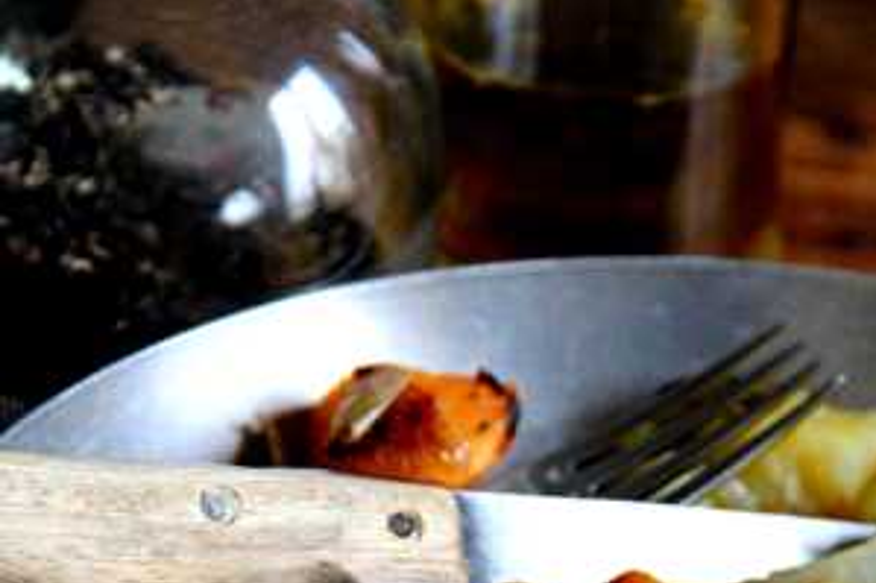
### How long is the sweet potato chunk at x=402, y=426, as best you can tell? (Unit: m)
0.042

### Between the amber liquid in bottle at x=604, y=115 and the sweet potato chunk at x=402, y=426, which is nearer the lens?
sweet potato chunk

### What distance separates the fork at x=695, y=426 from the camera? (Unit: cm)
65.8

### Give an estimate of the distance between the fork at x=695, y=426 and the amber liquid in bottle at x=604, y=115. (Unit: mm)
103

